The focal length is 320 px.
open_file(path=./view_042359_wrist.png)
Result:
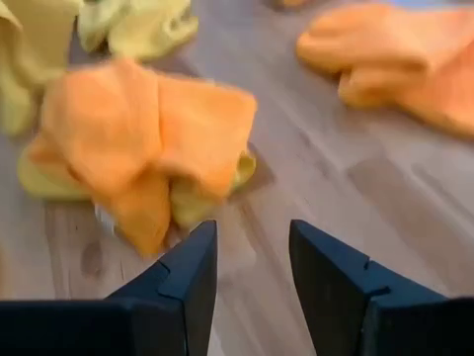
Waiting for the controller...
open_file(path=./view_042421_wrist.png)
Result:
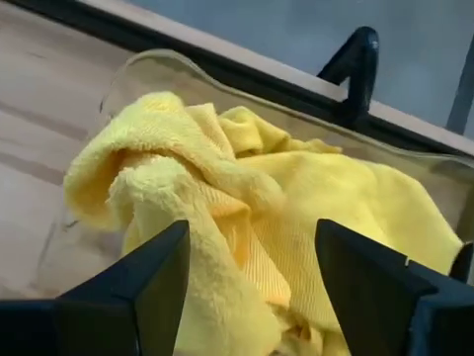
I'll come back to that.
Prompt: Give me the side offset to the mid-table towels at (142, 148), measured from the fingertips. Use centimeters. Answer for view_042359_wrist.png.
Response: Close to 6.6 centimetres left.

